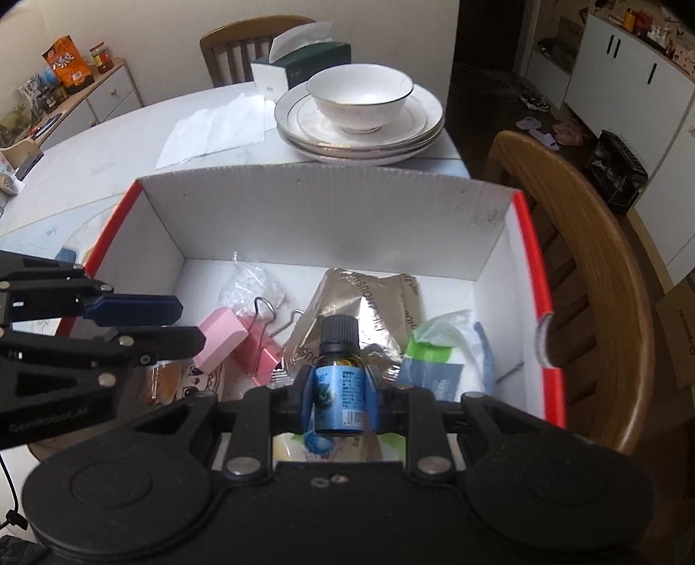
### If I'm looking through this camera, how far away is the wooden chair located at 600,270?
26.1 centimetres.

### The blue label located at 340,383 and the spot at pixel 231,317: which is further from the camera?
The spot at pixel 231,317.

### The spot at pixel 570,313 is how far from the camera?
32.6 centimetres.

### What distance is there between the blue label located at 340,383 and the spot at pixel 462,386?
6.9 centimetres.

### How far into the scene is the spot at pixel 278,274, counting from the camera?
27.2 centimetres.

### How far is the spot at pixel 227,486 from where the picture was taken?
5.2 centimetres.

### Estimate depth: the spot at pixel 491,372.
13.9 centimetres.

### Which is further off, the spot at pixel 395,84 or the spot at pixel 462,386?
The spot at pixel 395,84.

